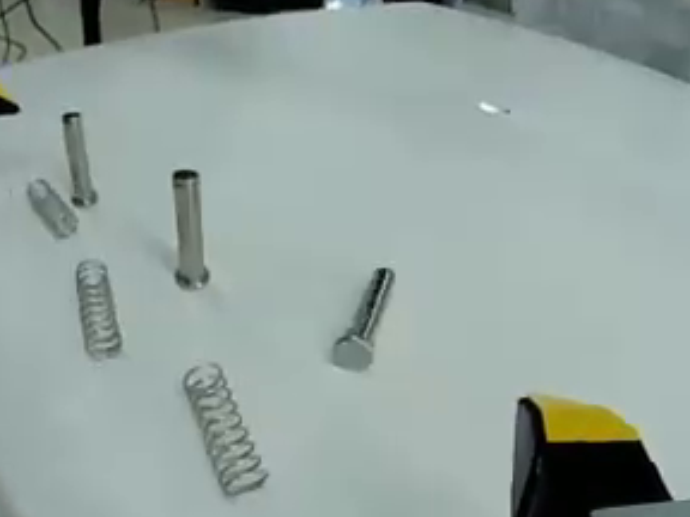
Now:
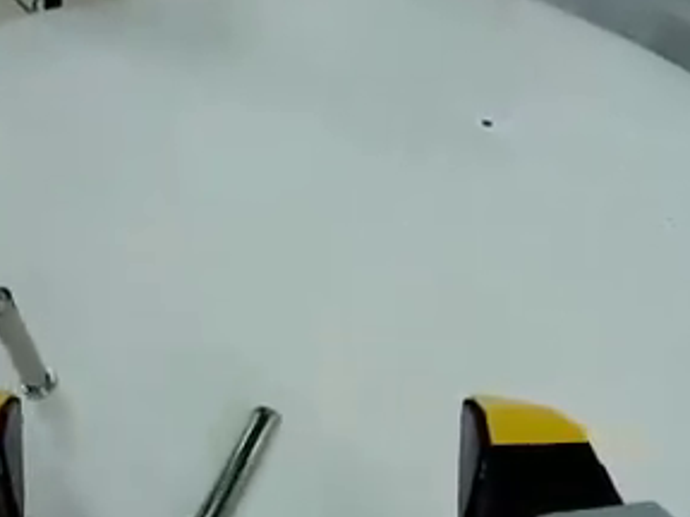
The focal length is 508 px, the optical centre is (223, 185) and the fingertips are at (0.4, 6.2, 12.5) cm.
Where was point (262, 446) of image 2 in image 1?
[385, 292]
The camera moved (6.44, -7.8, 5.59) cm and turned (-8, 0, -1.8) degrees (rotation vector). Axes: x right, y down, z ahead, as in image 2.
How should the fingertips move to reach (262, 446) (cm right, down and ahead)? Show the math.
Match in image 1: (385, 292)
Lens distortion: too large to triangulate
Depth ≈ 17.9 cm
Right of the camera ≈ 1.5 cm
Down from the camera ≈ 10.2 cm
From the fingertips = (right, down, depth) - fingertips = (1.5, 10.2, 17.9) - (0.4, 6.2, 12.5) = (1.1, 4.0, 5.4) cm
Between the fingers? no
